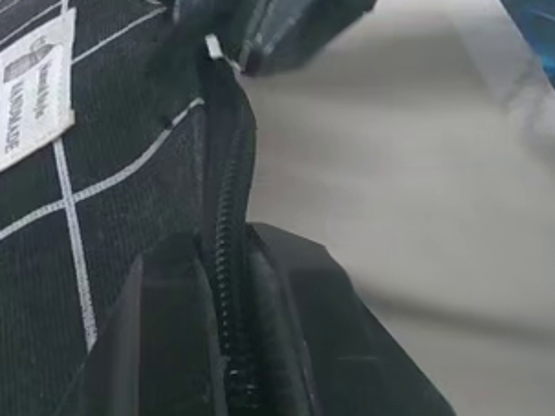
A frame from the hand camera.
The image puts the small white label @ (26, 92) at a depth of 7.1 in.
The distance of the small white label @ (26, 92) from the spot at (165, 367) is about 5.3 in.
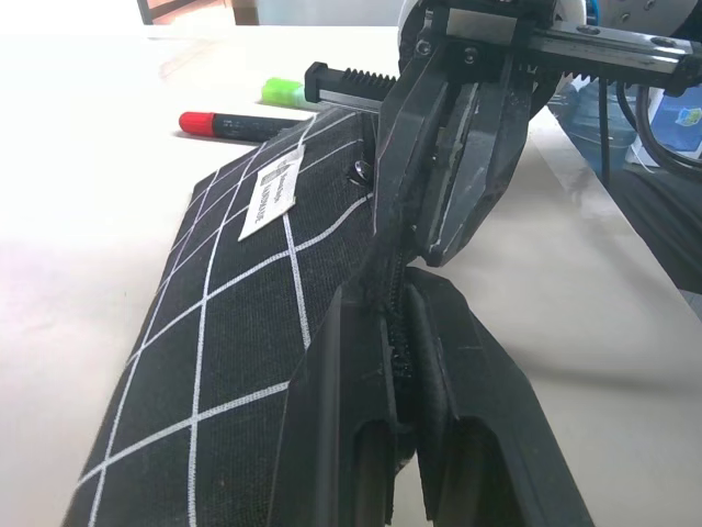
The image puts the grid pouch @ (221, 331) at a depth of 5.4 in.
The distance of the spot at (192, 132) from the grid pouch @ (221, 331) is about 11.0 in.
